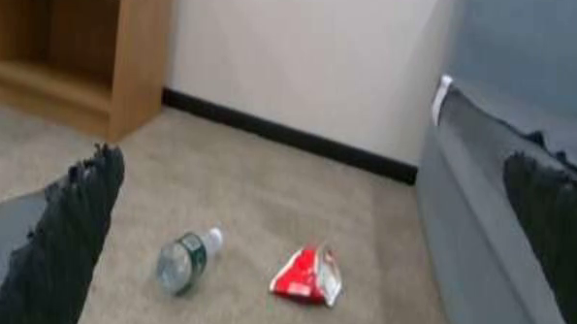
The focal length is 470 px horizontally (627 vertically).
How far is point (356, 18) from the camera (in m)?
1.438
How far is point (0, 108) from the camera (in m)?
1.195
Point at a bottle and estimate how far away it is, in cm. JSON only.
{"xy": [185, 262], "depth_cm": 72.3}
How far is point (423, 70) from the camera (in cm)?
143.6
